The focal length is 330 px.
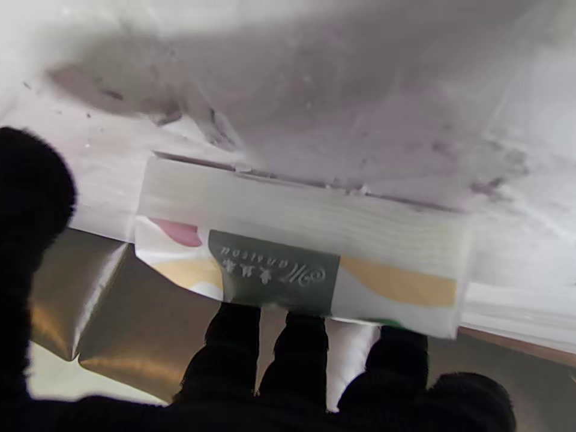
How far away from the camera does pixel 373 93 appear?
66 mm

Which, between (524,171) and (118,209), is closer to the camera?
(524,171)

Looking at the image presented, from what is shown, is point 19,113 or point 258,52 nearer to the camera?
point 258,52

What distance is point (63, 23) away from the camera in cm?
6.9

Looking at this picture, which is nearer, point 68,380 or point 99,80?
point 99,80

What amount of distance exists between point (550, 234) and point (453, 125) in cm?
6.2

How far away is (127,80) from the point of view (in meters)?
0.083

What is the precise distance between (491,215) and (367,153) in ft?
0.148

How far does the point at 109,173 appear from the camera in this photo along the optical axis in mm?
166

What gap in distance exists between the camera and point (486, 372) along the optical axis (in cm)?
36.3

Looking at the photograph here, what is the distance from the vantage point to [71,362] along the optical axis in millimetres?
446

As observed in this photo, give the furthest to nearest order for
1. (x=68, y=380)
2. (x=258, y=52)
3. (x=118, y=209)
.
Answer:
(x=68, y=380), (x=118, y=209), (x=258, y=52)

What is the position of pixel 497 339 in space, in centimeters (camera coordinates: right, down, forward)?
(23.9, 14.0, 37.3)

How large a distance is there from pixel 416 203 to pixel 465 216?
0.59 inches

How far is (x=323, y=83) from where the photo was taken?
0.217 feet

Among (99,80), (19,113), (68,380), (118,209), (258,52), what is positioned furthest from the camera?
(68,380)

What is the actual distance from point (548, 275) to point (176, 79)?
0.158 m

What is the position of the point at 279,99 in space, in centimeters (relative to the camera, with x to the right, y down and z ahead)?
(-0.2, -2.6, 7.5)

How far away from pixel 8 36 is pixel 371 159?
0.096 m

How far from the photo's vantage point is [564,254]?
0.112 metres

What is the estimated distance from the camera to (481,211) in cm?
9.8

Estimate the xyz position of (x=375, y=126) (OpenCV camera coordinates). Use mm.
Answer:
(20, -20, 75)

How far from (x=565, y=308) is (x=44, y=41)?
0.824ft
